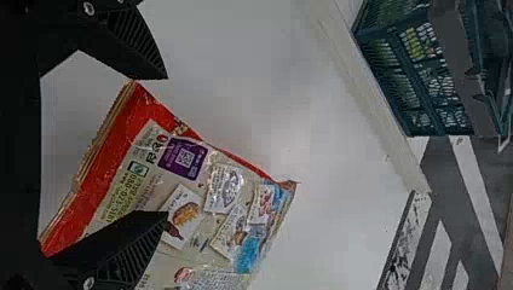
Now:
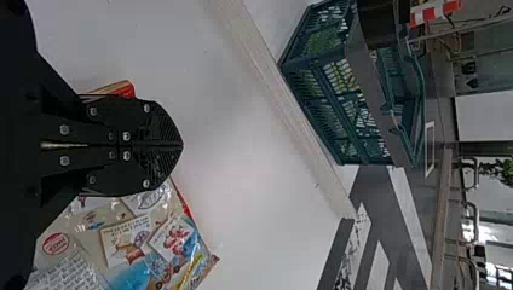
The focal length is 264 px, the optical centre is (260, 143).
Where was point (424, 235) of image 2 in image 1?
[494, 216]
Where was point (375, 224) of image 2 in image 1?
[437, 203]
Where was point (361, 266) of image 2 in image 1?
[419, 245]
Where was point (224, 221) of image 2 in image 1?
[305, 188]
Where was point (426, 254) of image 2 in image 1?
[497, 237]
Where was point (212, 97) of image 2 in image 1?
[292, 72]
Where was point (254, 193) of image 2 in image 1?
[330, 163]
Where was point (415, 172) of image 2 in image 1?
[487, 147]
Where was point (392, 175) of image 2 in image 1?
[457, 151]
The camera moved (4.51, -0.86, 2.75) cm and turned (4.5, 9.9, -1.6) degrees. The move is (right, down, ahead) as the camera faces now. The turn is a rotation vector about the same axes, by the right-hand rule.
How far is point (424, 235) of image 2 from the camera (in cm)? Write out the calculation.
In image 1: (494, 216)
Lens distortion: small
Without the rotation = (494, 216) rotated by (-4.5, -9.9, 1.6) degrees = (425, 234)
Disparity in x = 425 - 424 = 1 px, too small to triangulate
Depth by eye: about 492.7 cm
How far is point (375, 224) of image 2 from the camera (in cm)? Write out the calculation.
In image 1: (437, 203)
Lens distortion: small
Without the rotation = (437, 203) rotated by (-4.5, -9.9, 1.6) degrees = (378, 223)
Disparity in x = 378 - 375 = 3 px, too small to triangulate
Depth by eye: about 295.4 cm
